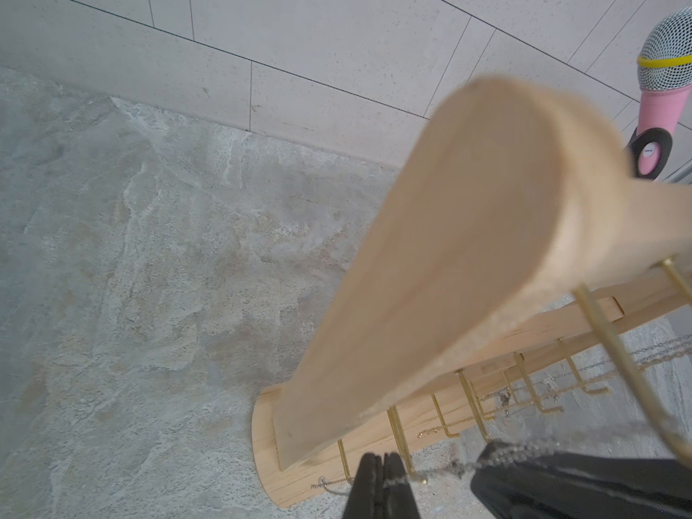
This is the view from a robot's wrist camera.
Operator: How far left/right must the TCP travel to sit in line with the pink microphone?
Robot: Right by 9.2 in
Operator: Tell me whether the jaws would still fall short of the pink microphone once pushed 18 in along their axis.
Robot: Nope
